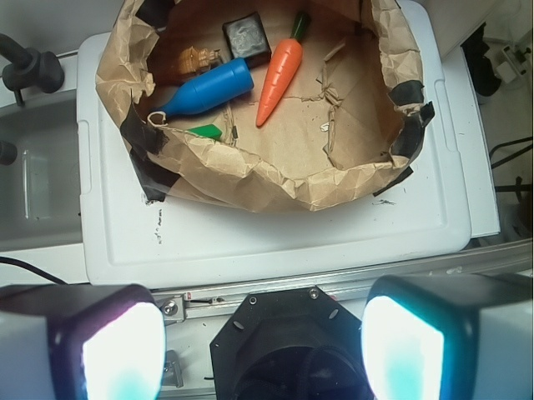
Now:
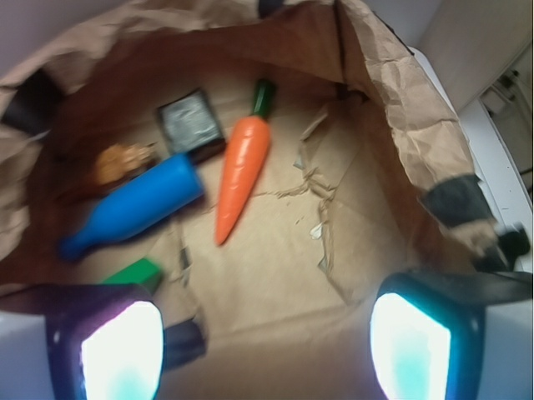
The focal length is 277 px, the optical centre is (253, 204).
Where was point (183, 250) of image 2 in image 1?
[234, 127]
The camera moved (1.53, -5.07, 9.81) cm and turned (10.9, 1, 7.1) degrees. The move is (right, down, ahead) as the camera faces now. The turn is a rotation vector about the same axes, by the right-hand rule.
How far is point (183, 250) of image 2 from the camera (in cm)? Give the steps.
Match in image 1: (234, 127)
Lens distortion: small
With the camera's turn undone = (234, 127) rotated by (-10.9, -1, -7.1) degrees = (224, 184)
Parallax in y = 184 - 250 = -66 px
Pixels from centre = 184 - 204 = -20 px
Depth = (focal length * move down - pixels from centre * move ahead) / parallax = (277 * (-5.07) - (-20) * 9.81) / (-66) = (-1404.39 - (-196.2)) / (-66) = -1208.19 / (-66) = 18.3 cm
